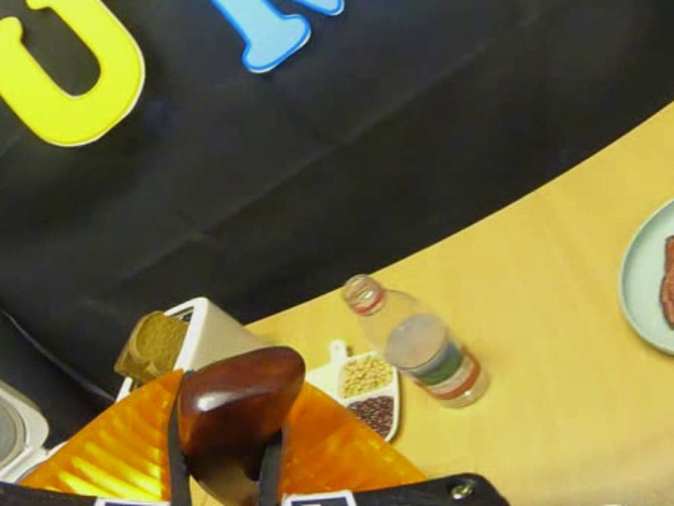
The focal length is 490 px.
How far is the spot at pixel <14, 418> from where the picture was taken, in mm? 443 mm.
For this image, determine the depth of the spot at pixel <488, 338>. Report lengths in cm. 51 cm.
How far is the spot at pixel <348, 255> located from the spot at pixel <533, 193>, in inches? 13 in.
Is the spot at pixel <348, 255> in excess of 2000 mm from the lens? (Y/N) N.
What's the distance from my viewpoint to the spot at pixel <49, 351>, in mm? 925 mm.
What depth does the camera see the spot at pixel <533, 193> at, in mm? 618 mm.
